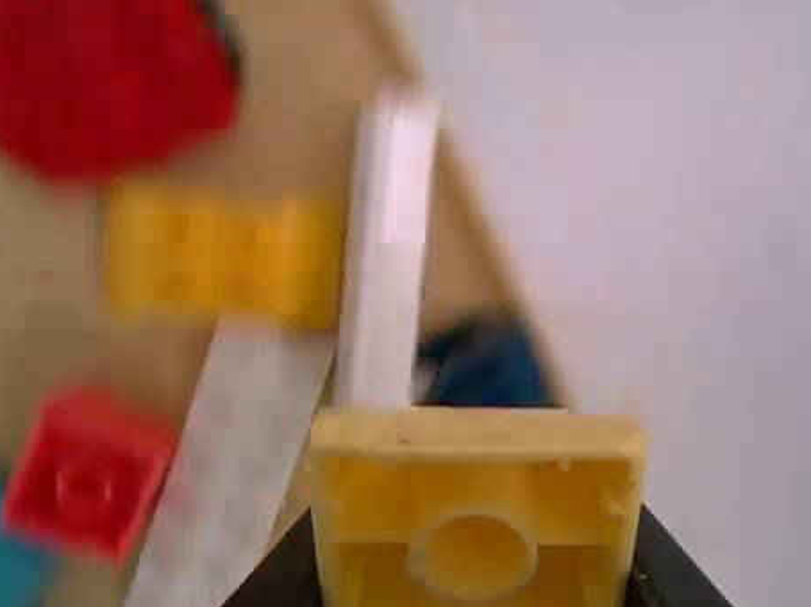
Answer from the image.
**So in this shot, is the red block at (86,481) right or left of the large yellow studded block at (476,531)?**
left

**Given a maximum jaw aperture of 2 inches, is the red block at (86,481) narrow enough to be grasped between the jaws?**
Yes.

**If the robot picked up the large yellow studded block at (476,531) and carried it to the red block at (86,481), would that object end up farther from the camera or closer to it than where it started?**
farther

